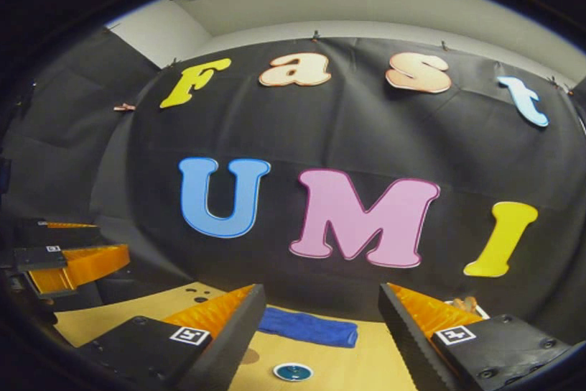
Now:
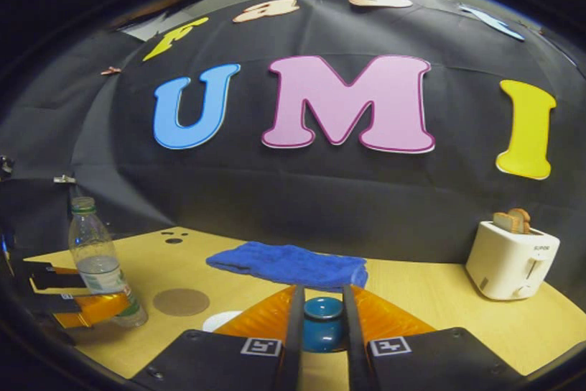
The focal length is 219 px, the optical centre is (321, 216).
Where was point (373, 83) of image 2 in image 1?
[386, 210]
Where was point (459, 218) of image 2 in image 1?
hidden
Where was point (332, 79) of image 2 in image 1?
[353, 202]
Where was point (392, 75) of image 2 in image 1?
[404, 203]
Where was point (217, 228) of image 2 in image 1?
hidden
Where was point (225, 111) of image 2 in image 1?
[256, 214]
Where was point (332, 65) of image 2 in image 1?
[355, 185]
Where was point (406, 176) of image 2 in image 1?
[394, 282]
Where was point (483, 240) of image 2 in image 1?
hidden
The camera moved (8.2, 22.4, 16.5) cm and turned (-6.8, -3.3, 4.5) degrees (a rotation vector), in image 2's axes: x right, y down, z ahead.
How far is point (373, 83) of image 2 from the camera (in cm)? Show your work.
Same point in image 1: (386, 210)
Lens distortion: too large to triangulate
Depth ≈ 36.5 cm
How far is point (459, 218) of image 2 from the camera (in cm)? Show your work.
Same point in image 1: hidden, so can't triangulate
Depth ≈ 42.5 cm
